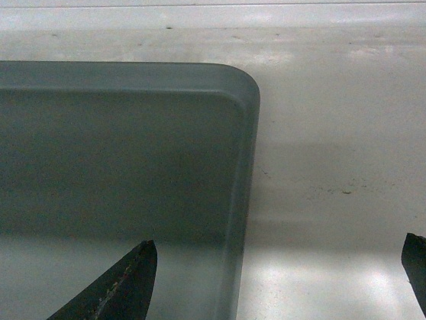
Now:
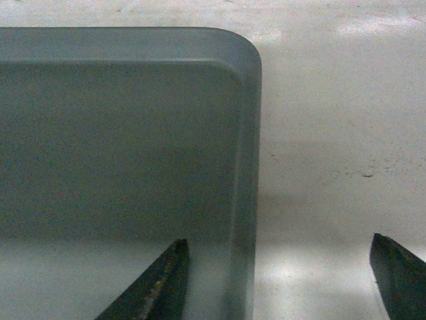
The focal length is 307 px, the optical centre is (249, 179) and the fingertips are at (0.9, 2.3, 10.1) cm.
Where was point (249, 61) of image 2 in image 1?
[249, 92]
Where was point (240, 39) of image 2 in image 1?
[242, 73]
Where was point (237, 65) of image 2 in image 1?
[239, 95]
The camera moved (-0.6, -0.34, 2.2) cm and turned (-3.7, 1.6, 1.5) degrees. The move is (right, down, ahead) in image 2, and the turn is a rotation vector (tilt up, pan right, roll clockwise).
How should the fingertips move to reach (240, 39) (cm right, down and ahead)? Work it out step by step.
Match in image 1: (242, 73)
Lens distortion: small, but the parallax is too slight for a reliable depth
Depth by eye ≈ 16.1 cm
Right of the camera = (x - centre x) × depth / focal length = (240 - 249) × 16.1 / 307 = -0.5 cm
Down from the camera = (y - centre y) × depth / focal length = (39 - 179) × 16.1 / 307 = -7.3 cm
From the fingertips = (right, down, depth) - fingertips = (-0.5, -7.3, 16.1) - (0.9, 2.3, 10.1) = (-1.4, -9.6, 6.0) cm
If I closed now, would that point be between the fingertips? no
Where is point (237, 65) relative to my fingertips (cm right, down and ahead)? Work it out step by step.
Match in image 1: (239, 95)
Lens distortion: small
Without the rotation = (239, 95) rotated by (3.7, -1.6, -1.5) degrees = (228, 74)
Shift in x = 228 - 237 = -9 px, too small to triangulate
Depth by eye ≈ 16.1 cm
Right of the camera = (x - centre x) × depth / focal length = (237 - 249) × 16.1 / 307 = -0.6 cm
Down from the camera = (y - centre y) × depth / focal length = (65 - 179) × 16.1 / 307 = -6.0 cm
From the fingertips = (right, down, depth) - fingertips = (-0.6, -6.0, 16.1) - (0.9, 2.3, 10.1) = (-1.5, -8.3, 6.0) cm
If I closed now, would that point be between the fingertips? no
